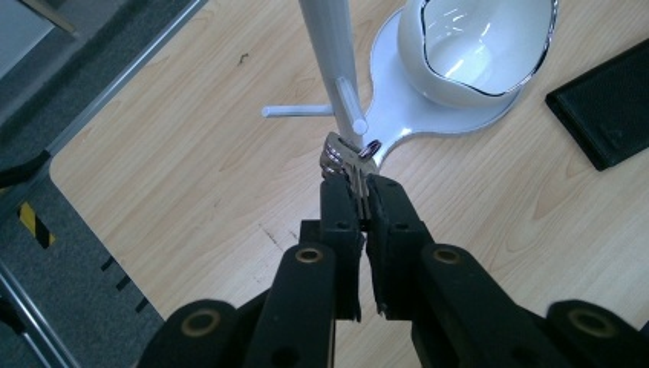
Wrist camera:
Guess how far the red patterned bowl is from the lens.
This image doesn't seem to have a red patterned bowl in it.

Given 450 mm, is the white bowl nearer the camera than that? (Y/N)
Y

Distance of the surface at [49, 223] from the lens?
1163 mm

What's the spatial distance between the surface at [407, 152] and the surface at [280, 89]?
168 mm

